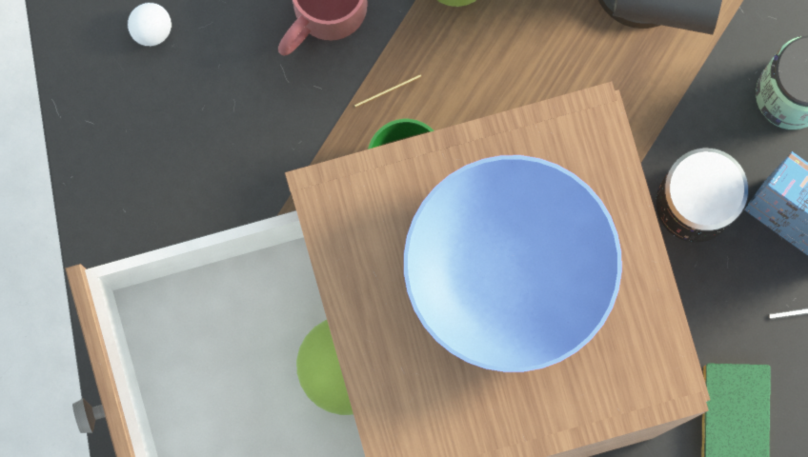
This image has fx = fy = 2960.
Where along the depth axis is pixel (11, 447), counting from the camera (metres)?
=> ~3.57 meters.
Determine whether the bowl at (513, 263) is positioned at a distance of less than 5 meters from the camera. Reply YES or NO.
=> YES.
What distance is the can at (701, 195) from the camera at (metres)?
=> ~2.64 meters.
